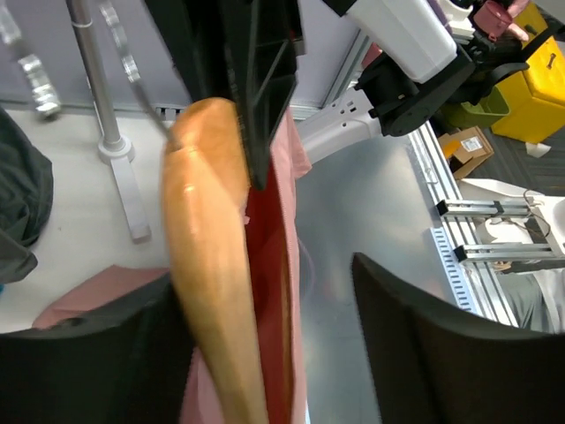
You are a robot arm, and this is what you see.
[INFO] pixel (499,320) distance to camera: 674 millimeters
[INFO] depth to pixel (404,60): 368 millimeters
[INFO] camera range gap pixel (95,293) over pixel (412,58): 129 millimeters
[INFO] estimated depth of pixel (463,117): 1971 millimeters
[INFO] 3D distance between pixel (357,146) and pixel (95,293): 605 millimeters
[INFO] more remote of pixel (393,88) and pixel (357,146): Pixel (357,146)
